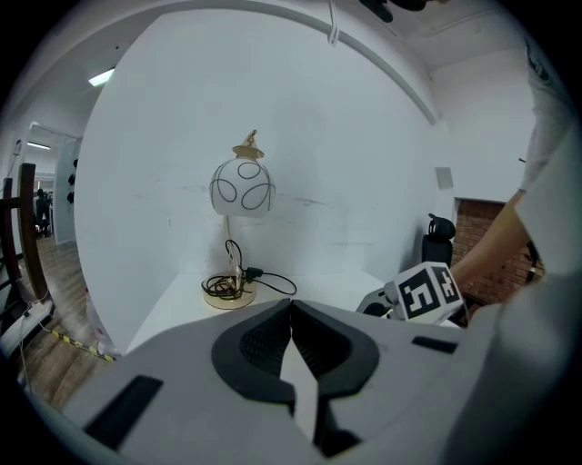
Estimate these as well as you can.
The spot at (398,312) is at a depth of 0.16 m.
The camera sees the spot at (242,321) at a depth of 0.07 m.
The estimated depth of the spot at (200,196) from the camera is 0.38 m.
